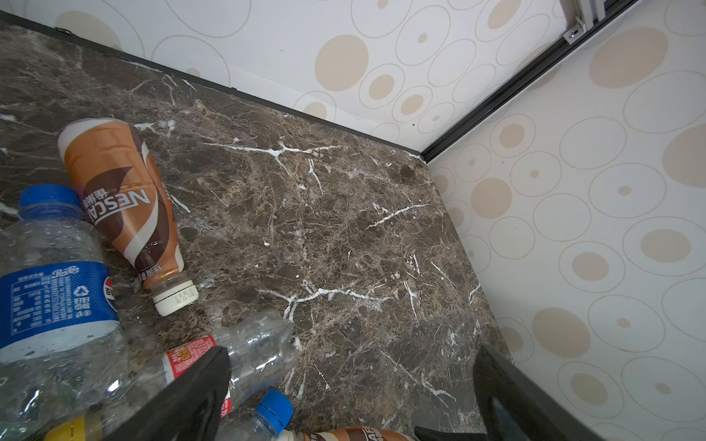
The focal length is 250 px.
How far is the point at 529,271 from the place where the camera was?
61.3 cm

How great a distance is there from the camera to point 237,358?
200 millimetres

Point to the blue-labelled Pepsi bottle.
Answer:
[53,298]

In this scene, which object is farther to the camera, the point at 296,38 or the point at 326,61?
the point at 326,61

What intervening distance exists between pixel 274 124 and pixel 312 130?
0.08 meters

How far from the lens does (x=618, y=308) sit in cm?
50.1

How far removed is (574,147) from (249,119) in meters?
0.68

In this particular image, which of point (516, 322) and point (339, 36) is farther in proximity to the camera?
point (516, 322)

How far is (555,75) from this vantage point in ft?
1.88

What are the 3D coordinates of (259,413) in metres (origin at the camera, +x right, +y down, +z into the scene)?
(-0.078, 0.155, 0.211)

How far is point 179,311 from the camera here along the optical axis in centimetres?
23.7

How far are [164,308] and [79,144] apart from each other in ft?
0.46

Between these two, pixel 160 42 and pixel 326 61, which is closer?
pixel 160 42

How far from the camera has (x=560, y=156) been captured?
0.57 metres

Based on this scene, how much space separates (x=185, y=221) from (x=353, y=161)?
333 millimetres

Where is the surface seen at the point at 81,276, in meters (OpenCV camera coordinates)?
(-0.184, 0.036, 0.168)

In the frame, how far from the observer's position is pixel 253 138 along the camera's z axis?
0.38m

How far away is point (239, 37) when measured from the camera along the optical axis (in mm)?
370
